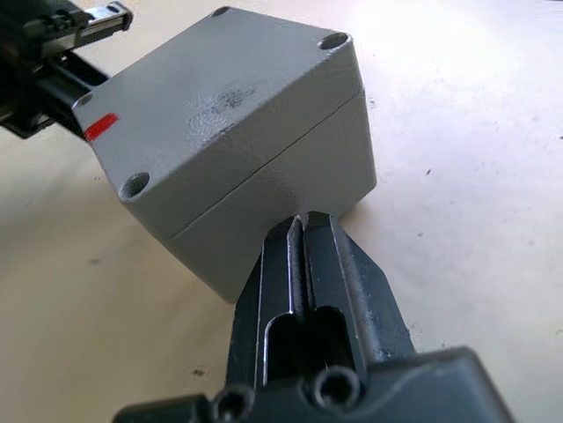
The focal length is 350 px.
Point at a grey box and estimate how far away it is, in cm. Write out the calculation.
Pixel: (239, 134)
Edge pixels: (135, 217), (352, 46)
Apparent size = √((352 − 135)² + (217 − 46)²) = 276 px
Actual size ≈ 6.7 cm
Depth = focal length × actual size ÷ apparent size = 350 × 6.7 ÷ 276 = 8.5 cm
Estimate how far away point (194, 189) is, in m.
0.08
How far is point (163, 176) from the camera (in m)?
0.08
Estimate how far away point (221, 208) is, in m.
0.09
